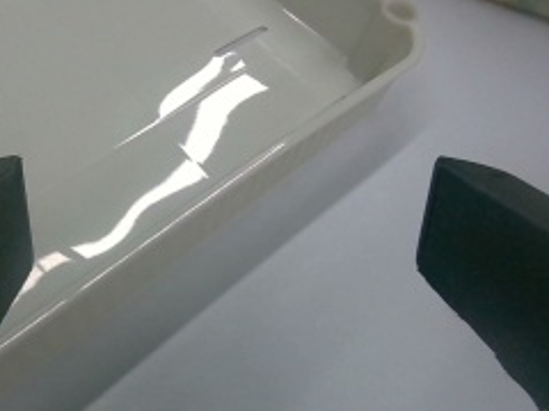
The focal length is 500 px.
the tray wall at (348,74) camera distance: 24.9 cm
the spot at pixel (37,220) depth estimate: 17.3 cm
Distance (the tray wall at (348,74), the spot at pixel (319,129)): 7.6 cm
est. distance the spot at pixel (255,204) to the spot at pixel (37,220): 8.4 cm
